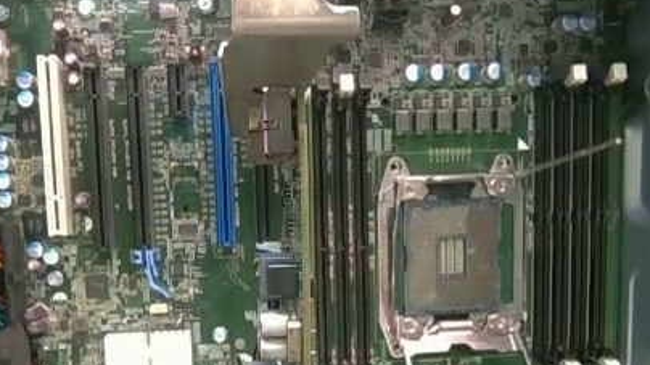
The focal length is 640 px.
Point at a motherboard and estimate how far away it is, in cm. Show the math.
Location: (462, 126)
Edges: (28, 257), (618, 213)
Size in pixels = sqrt((618 - 28)^2 + (257 - 213)^2) = 592 px
Actual size ≈ 30.3 cm
Depth = focal length * actual size / size in pixels = 640 * 30.3 / 592 = 32.8 cm
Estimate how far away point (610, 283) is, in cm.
33.0
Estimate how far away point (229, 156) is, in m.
0.315
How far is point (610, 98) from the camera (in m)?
0.317
